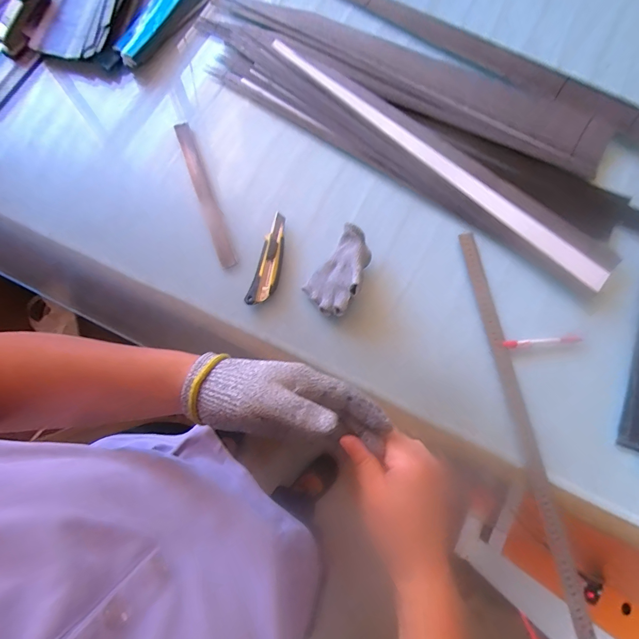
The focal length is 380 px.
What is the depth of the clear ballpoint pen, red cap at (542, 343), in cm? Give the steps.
Endpoints: (502, 345), (581, 340)
Physical size ≈ 12.7 cm
Size in pixels = √((581 - 502)² + (345 - 340)²) = 79 px
Depth = focal length · physical size / size in pixels = 380 · 12.7 / 79 = 61.1 cm
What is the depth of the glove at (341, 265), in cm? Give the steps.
Endpoints: (365, 237), (317, 307)
Physical size ≈ 13.5 cm
Size in pixels = √((365 - 317)² + (307 - 237)²) = 85 px
Depth = focal length · physical size / size in pixels = 380 · 13.5 / 85 = 60.4 cm
